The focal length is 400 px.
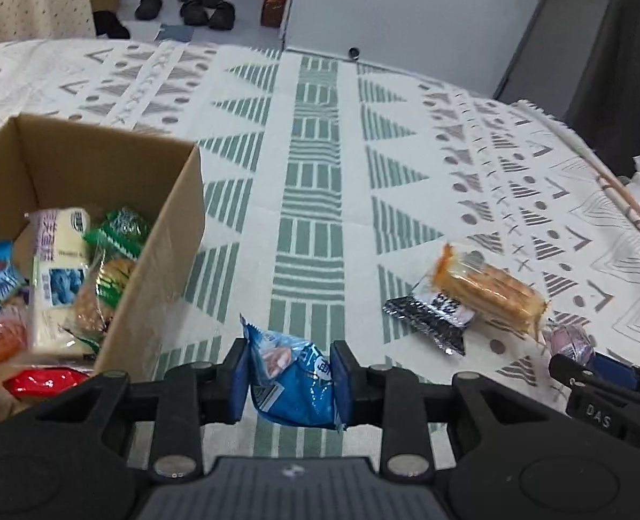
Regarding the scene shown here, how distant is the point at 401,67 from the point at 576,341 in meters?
1.523

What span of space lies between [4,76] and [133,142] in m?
0.444

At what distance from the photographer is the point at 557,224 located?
42.6 cm

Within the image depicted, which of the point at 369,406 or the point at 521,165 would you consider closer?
the point at 369,406

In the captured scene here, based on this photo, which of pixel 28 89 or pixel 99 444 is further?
pixel 28 89

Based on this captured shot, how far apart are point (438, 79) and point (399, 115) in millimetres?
1259

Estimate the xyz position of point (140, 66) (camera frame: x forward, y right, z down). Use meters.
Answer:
(0.467, -0.246, -0.270)

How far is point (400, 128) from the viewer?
1.558ft

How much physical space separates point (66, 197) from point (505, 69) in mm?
1743

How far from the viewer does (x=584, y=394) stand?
0.189 metres

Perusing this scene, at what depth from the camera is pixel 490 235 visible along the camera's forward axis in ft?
1.285

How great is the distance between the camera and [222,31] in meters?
1.566

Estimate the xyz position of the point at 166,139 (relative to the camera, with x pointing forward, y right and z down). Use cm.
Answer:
(22.6, -9.5, -7.5)

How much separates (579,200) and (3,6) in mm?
1102

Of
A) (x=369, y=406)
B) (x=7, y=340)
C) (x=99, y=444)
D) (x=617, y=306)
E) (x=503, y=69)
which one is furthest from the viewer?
(x=503, y=69)

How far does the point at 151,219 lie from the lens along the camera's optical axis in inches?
10.69

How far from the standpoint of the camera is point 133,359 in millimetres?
172

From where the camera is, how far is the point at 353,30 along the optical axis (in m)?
1.394

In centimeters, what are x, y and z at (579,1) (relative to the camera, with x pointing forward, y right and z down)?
(95.7, 94.6, -90.1)

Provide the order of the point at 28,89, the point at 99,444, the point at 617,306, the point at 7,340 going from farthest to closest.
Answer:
1. the point at 28,89
2. the point at 617,306
3. the point at 7,340
4. the point at 99,444

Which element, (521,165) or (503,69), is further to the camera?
(503,69)

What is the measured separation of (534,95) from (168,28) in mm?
1592

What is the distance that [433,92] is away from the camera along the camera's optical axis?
561 millimetres
